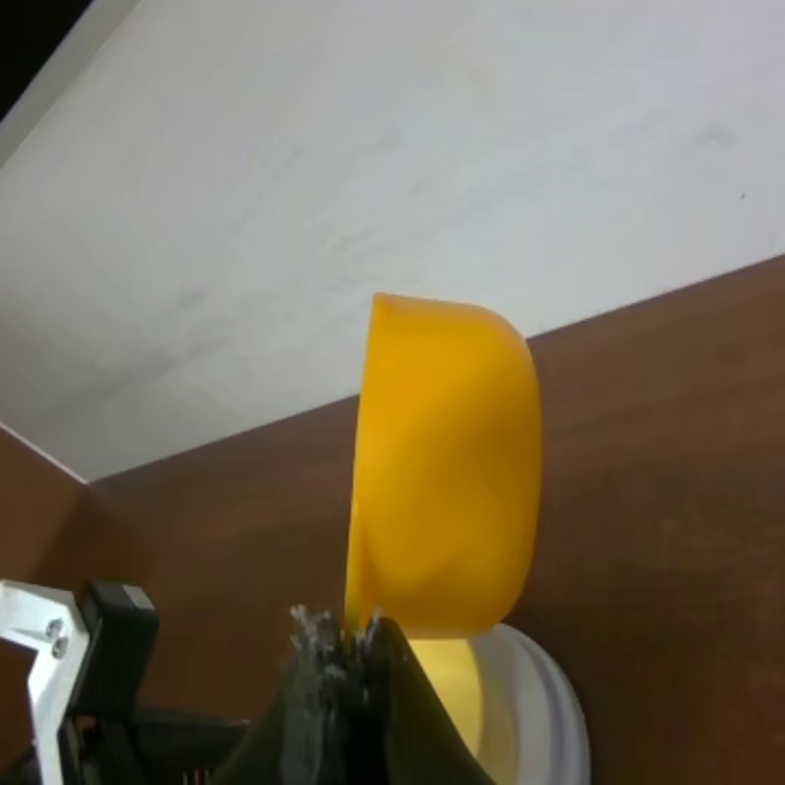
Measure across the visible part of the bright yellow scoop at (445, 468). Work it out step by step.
Real span ≈ 2.9 cm
Edge pixels: (357, 462), (540, 475)
Span in pixels = √((540 - 357)² + (475 - 462)²) = 183 px
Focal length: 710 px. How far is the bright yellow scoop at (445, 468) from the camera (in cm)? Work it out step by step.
Depth = focal length · real span / span in pixels = 710 · 2.9 / 183 = 11.3 cm
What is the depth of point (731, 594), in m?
0.334
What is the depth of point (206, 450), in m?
0.864
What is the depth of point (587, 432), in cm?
46.6
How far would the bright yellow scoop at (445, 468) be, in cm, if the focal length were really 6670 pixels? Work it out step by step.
Depth = focal length · real span / span in pixels = 6670 · 2.9 / 183 = 105.7 cm
